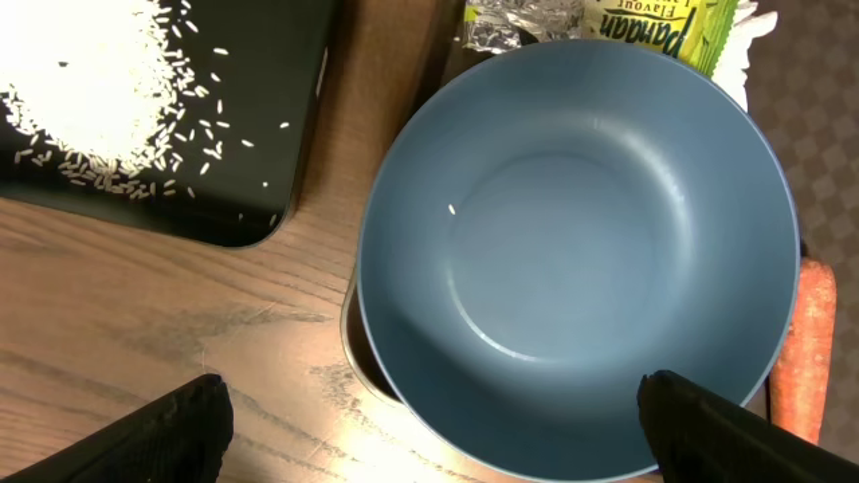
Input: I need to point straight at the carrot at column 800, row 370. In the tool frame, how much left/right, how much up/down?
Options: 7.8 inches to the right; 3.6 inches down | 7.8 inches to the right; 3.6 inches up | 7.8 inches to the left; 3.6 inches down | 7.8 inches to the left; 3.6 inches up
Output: 7.8 inches to the right; 3.6 inches down
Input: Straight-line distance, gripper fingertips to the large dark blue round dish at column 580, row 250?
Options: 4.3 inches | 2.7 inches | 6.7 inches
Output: 6.7 inches
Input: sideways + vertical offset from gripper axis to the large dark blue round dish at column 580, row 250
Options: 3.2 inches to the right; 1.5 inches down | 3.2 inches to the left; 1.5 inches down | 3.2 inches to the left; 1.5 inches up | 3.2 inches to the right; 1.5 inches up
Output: 3.2 inches to the right; 1.5 inches down
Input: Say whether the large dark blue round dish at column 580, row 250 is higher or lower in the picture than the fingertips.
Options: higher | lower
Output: higher
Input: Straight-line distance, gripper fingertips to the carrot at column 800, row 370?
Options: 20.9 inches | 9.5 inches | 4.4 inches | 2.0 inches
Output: 9.5 inches
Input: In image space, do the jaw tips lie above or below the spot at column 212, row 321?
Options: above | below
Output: below
